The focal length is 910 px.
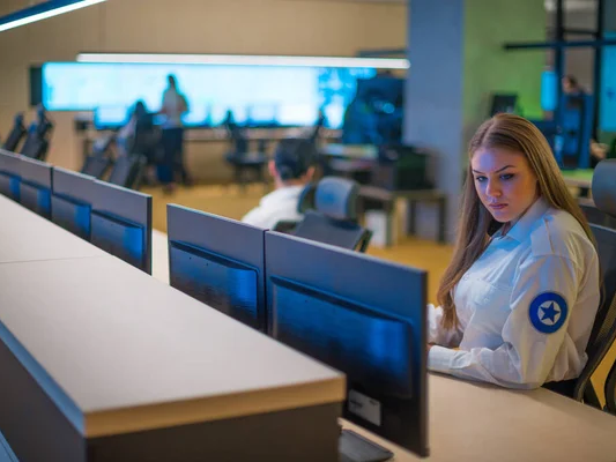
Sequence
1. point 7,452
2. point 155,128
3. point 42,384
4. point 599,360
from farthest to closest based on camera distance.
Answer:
point 155,128 → point 599,360 → point 7,452 → point 42,384

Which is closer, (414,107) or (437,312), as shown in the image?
(437,312)

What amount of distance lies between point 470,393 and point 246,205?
9304 millimetres

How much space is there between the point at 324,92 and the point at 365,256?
14020 millimetres

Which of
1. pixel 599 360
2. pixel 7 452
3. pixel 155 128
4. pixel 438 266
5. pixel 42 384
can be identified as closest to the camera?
pixel 42 384

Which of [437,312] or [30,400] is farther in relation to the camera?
[437,312]

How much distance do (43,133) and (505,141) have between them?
6396 mm

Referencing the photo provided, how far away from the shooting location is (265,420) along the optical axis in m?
1.17

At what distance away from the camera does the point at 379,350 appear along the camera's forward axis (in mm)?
1340

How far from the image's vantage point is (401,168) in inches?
309

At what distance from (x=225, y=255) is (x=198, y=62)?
12602mm

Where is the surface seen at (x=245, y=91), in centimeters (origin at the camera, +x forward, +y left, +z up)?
(1461, 100, 224)

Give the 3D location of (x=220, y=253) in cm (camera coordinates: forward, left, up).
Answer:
(183, 18, -5)

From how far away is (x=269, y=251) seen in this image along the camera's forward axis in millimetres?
1631

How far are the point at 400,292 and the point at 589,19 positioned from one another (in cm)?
1613

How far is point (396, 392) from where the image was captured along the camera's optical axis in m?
1.32

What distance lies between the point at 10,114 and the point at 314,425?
12.7m

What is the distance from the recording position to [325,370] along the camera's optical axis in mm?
1217

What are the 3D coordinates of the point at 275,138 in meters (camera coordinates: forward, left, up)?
(14.06, 0.50, 1.44)

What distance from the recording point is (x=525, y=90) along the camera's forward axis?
8.12 m

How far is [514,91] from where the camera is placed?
807 centimetres

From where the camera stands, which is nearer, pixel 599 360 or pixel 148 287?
pixel 148 287

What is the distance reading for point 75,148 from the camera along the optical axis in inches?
514
